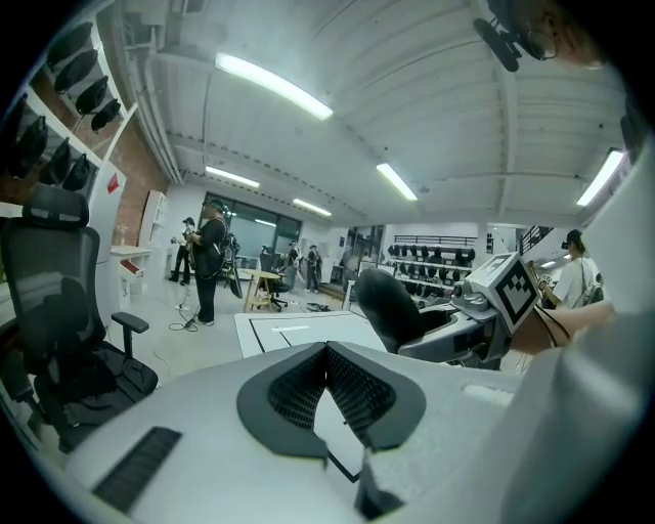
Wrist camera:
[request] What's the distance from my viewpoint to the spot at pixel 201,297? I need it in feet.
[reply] About 5.1 ft from the camera.
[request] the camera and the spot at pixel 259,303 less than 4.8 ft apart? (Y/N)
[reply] N
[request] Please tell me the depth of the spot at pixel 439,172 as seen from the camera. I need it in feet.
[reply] Somewhere near 6.7 ft.
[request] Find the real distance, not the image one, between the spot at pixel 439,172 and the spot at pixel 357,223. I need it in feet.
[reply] Roughly 9.6 ft in a straight line.
